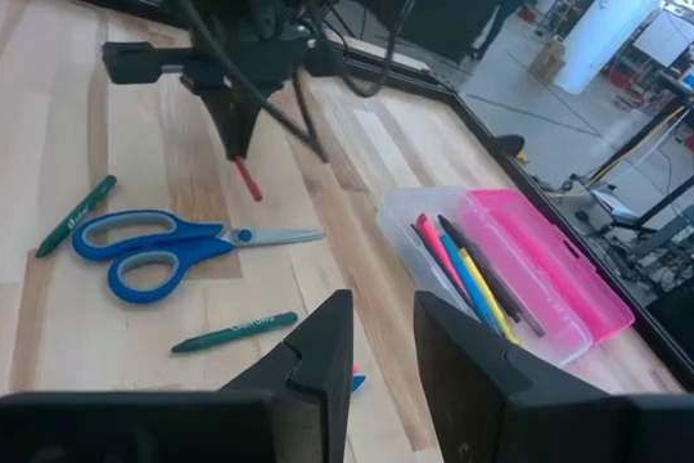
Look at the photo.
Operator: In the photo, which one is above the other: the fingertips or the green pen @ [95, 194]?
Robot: the green pen @ [95, 194]
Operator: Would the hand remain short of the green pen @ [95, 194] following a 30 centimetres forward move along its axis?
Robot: nope
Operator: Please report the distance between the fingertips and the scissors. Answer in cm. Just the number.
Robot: 23.2
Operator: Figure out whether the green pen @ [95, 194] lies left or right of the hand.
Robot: left
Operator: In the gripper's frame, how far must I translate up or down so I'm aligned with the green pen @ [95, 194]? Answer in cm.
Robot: down: 2.3
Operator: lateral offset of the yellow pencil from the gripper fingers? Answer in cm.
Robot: right: 11.5
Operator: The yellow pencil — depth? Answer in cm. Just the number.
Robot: 44.0
